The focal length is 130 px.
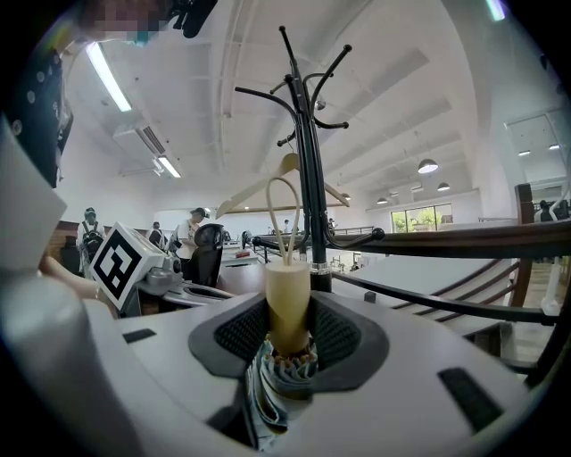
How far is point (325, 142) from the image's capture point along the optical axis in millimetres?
3304

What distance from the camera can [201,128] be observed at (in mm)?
2274

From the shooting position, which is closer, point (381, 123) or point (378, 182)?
point (381, 123)

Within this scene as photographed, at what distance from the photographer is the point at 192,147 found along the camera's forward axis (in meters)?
2.78

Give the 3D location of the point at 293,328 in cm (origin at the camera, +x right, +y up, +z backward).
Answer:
(0.4, -7.2, -8.4)

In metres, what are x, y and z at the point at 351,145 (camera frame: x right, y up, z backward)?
(1.837, 2.361, -3.338)

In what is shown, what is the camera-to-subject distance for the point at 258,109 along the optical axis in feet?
7.28

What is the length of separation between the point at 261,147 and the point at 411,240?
4.04m

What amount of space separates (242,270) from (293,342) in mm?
1274

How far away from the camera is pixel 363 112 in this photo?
7.231 feet

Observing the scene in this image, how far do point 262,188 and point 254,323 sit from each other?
0.941ft

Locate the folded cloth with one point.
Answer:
(268, 394)

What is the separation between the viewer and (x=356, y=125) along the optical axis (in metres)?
2.60

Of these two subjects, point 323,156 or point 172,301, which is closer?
point 172,301

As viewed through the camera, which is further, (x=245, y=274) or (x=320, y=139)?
(x=320, y=139)

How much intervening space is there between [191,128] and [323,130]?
3099 millimetres

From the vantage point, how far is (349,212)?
16.388 feet

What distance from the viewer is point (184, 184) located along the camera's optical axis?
3.83 meters
